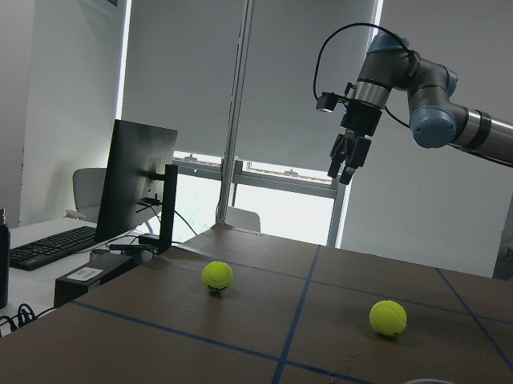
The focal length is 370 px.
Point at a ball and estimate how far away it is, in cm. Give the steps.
Position in the image: (387, 316)
Endpoints: (369, 318), (406, 318)
Apparent size = 406 - 369 = 37 px
True size ≈ 6.8 cm
Depth = focal length × true size / apparent size = 370 × 6.8 / 37 = 68.0 cm
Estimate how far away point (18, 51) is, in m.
1.937
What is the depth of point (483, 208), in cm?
229.0
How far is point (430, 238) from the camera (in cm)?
236.5
